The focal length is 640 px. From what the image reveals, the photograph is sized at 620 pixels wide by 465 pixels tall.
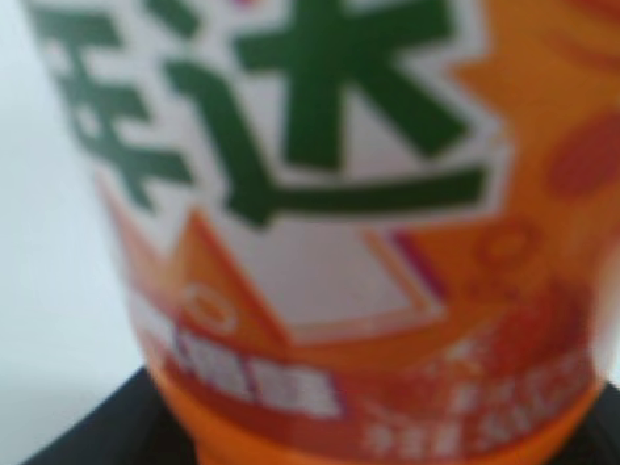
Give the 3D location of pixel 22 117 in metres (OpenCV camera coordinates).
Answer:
(-0.113, -0.046, 0.260)

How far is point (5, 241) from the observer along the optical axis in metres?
0.217

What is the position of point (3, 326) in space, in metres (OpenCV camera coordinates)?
(-0.087, 0.026, 0.194)

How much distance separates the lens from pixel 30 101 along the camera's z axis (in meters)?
0.267

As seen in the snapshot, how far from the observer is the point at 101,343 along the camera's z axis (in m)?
0.191

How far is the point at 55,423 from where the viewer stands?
176 millimetres

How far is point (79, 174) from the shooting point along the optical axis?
240mm

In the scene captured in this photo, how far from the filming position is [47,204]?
22.8cm

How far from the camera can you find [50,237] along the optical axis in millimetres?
218

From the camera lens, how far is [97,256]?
0.697 feet

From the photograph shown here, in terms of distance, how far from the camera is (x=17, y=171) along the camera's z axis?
0.239 metres
